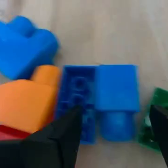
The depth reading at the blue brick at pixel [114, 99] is 110 mm.
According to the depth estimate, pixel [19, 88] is 126 mm from the camera.
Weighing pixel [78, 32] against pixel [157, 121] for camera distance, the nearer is pixel [157, 121].
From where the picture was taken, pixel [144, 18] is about 170 mm away.
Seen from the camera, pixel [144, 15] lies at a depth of 171 mm.
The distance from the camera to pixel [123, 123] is 105 mm.
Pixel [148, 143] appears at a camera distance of 113 mm.
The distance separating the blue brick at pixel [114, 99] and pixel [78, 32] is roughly 103 mm.
